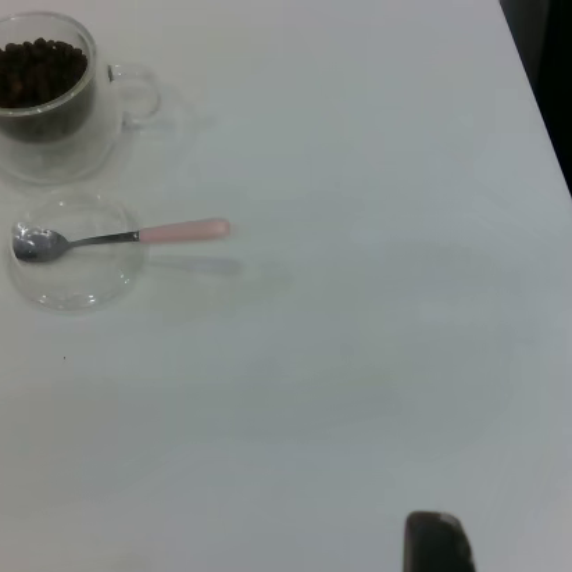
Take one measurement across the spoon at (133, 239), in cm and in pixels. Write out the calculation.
Actual size ≈ 13.6 cm
Edges: (12, 246), (226, 234)
Apparent size = √((226 - 12)² + (246 - 234)²) = 214 px
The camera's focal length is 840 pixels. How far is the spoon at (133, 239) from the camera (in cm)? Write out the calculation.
Distance from the camera = focal length · actual size / apparent size = 840 · 13.6 / 214 = 53.4 cm
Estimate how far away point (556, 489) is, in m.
0.474
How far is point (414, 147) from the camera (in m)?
0.583
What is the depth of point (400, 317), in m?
0.523
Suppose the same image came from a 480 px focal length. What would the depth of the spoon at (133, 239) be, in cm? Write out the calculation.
Distance from the camera = focal length · actual size / apparent size = 480 · 13.6 / 214 = 30.5 cm
